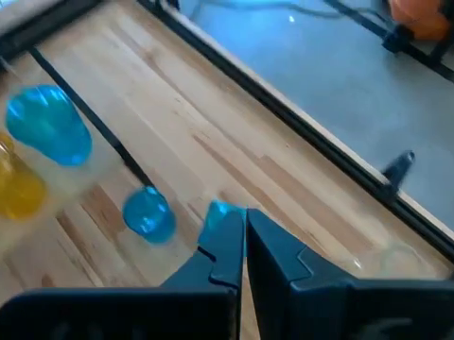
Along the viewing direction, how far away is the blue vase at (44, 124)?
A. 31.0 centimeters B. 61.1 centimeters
A.
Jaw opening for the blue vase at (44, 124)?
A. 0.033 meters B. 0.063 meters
B.
